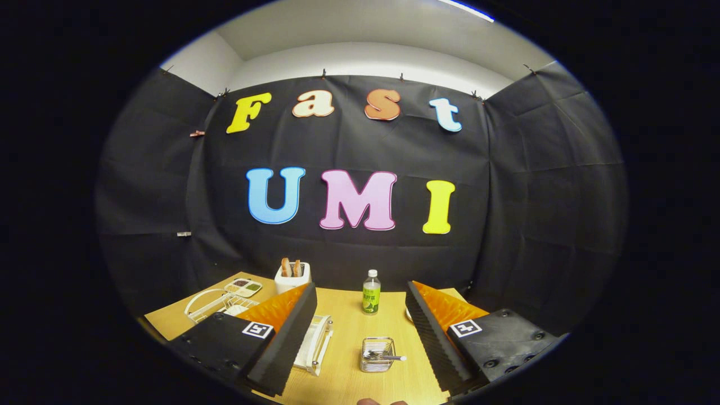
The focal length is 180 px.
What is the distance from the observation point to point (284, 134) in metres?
0.800

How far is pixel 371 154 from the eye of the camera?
2.700 feet

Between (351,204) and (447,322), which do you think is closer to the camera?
(447,322)

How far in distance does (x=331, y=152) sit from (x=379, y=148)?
225mm

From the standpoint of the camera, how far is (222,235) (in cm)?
79.0

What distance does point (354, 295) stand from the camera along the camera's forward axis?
0.713m

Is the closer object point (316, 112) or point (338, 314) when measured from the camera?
point (338, 314)

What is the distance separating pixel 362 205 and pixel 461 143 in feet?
2.200

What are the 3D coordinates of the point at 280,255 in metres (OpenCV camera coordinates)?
(-0.407, 0.254, 0.805)

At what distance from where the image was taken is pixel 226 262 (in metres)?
0.792

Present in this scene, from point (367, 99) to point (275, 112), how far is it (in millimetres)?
513

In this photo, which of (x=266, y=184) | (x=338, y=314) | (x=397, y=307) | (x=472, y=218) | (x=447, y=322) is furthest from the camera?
(x=472, y=218)

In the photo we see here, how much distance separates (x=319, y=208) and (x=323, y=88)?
0.782 m

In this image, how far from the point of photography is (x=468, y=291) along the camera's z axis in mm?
907

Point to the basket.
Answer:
(376,364)

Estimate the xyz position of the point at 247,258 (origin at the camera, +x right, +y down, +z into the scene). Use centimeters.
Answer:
(-62.3, 29.6, 80.7)

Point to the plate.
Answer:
(408, 314)

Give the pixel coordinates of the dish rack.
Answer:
(214,304)

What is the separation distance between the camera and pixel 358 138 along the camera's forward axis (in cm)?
81.6

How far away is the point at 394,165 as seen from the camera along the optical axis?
0.830 meters
